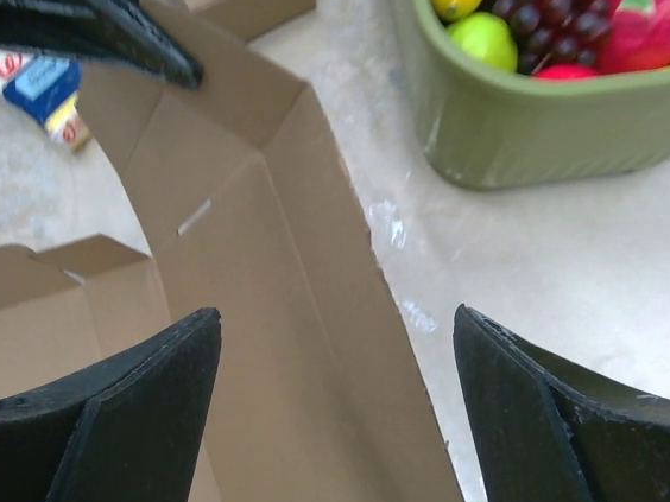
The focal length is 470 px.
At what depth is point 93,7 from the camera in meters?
0.15

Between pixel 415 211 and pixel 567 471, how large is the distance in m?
0.34

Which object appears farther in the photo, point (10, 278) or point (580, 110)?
point (10, 278)

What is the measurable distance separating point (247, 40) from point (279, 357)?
1.221 feet

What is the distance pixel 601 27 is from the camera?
33.7cm

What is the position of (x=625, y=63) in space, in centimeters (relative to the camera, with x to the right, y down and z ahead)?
(22.8, -14.7, 36.3)

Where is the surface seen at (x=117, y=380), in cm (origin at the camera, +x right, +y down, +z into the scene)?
(-4.1, 2.4, 8.6)

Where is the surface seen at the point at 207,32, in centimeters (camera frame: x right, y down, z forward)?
(-4.1, -7.0, 15.1)

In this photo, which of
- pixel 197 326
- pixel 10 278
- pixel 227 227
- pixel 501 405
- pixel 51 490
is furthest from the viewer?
pixel 10 278

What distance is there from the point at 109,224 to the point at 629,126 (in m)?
0.41

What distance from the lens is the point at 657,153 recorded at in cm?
35.6

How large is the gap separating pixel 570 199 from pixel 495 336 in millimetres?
344

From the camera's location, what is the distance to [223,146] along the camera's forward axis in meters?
0.21

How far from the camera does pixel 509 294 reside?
1.251 feet

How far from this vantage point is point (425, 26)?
266 millimetres

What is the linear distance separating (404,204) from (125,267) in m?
0.24

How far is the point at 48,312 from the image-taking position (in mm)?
378

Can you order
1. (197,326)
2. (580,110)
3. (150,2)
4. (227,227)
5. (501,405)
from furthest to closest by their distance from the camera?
(580,110), (227,227), (150,2), (197,326), (501,405)

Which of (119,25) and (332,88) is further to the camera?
(332,88)

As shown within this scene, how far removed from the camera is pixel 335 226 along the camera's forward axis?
166 millimetres

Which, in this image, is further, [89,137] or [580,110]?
[89,137]

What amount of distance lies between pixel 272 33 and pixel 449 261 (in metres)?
0.30

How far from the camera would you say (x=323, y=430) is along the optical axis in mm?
211
